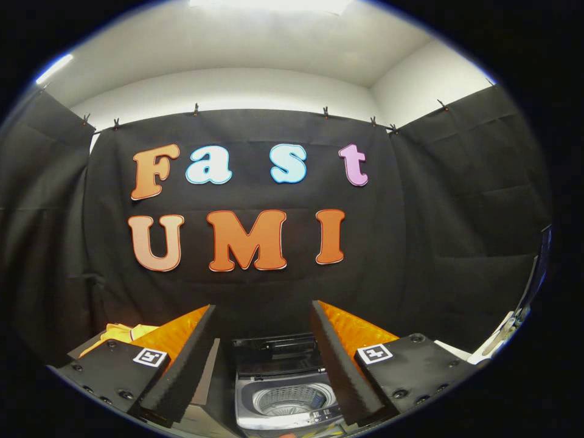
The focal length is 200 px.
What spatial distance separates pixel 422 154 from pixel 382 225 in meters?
0.618

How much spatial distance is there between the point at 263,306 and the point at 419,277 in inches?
38.03

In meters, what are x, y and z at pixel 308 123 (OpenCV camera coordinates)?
(0.120, -0.659, 1.047)

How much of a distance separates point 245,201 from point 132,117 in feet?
4.042

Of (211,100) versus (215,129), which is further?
(211,100)

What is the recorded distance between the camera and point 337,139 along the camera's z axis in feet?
3.513

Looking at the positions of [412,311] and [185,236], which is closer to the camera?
[185,236]

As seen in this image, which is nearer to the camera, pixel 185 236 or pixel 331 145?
pixel 185 236

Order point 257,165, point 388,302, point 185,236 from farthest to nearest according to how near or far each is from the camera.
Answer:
point 388,302, point 257,165, point 185,236

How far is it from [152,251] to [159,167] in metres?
0.497

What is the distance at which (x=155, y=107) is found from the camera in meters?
0.939

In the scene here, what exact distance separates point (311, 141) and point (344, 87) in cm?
110.4

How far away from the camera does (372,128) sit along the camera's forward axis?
3.833ft

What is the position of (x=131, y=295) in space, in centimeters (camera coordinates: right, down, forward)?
(-84.1, 47.7, 70.2)

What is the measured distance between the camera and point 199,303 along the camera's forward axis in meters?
0.790

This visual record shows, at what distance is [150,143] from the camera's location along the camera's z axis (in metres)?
0.801

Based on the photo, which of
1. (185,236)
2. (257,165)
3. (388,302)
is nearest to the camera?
(185,236)

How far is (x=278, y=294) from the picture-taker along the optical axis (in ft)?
2.945

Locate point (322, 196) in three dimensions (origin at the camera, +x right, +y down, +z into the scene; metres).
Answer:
(0.159, -0.130, 0.996)

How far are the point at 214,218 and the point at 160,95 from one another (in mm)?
1299

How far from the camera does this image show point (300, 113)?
1.046 m

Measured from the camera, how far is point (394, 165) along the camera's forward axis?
3.778ft

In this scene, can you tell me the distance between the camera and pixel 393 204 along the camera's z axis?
3.672 ft
